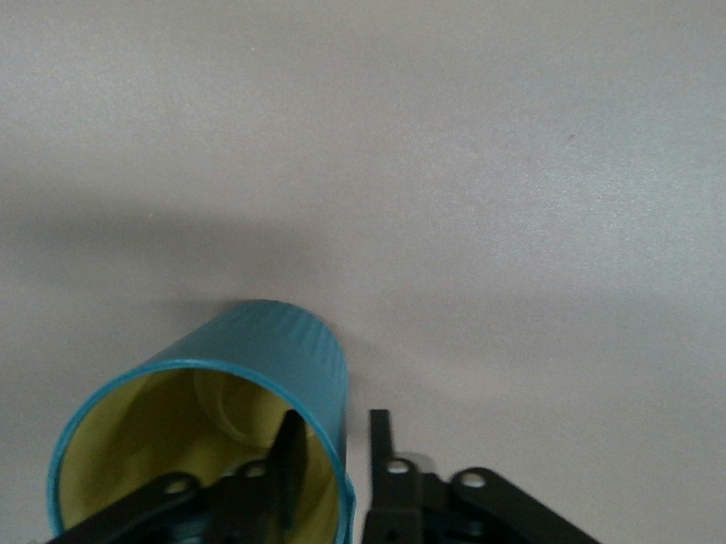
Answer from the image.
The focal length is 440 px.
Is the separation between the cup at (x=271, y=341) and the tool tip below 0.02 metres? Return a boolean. false
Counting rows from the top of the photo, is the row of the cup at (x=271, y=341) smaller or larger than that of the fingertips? smaller
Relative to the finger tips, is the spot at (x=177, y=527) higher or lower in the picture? lower
